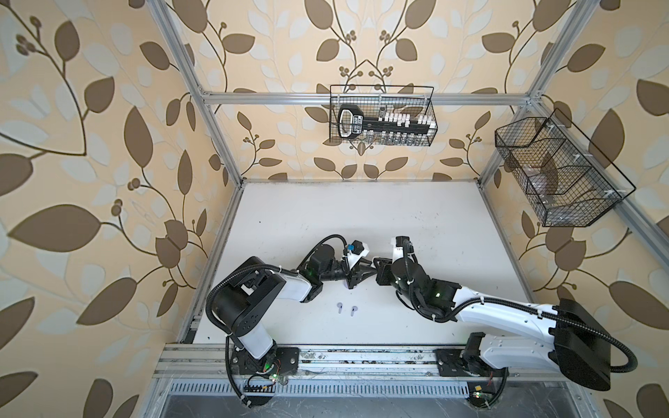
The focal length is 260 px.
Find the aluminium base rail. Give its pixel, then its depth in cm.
(371, 372), 74.6 cm
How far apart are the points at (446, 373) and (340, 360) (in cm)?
30.5
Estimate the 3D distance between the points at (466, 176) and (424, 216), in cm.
34.5
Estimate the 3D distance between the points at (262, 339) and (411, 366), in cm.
44.1
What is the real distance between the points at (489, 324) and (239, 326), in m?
0.484
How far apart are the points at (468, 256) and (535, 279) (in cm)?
24.2
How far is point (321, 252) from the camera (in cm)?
70.7
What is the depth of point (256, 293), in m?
0.481
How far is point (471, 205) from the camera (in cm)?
113.1
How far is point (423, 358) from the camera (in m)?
0.763
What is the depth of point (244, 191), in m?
1.200
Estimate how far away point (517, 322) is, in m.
0.470
